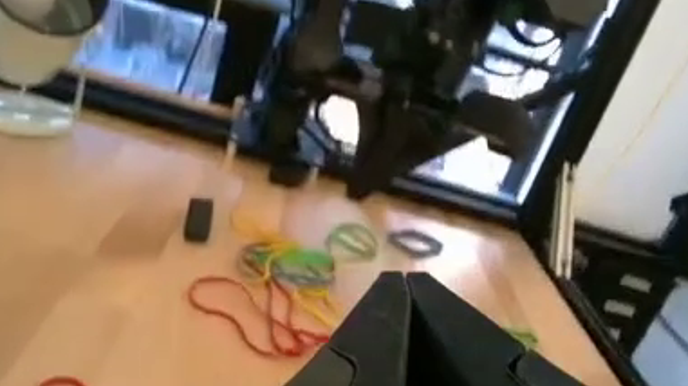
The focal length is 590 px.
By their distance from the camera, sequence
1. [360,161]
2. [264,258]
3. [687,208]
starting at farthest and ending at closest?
[687,208] → [264,258] → [360,161]

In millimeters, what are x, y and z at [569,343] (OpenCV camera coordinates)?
(217, 145, 564)

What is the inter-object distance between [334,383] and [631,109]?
3.429m

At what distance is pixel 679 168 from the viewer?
3.249 m

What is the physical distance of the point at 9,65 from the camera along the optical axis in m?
0.564

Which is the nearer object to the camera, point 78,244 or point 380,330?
point 380,330

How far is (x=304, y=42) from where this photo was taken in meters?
0.665

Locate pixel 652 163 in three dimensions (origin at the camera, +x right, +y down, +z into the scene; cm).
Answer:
(169.8, -16.4, 323.2)

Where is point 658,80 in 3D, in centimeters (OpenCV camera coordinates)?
(162.5, -58.4, 304.0)

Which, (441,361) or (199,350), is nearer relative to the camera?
(441,361)

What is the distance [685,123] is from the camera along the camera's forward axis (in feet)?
10.300

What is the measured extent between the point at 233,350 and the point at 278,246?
0.537ft

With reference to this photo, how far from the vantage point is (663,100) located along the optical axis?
3083mm

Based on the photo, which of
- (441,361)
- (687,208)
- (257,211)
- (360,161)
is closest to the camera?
(441,361)

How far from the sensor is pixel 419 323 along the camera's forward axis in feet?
0.282

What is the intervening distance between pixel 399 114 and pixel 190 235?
8.74 inches

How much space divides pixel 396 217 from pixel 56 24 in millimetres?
422

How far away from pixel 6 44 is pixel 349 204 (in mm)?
395

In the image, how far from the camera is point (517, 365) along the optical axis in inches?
2.72

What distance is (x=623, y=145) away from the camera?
3186 millimetres

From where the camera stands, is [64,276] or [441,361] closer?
[441,361]

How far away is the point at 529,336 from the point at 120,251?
0.375m

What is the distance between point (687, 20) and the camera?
2.919m
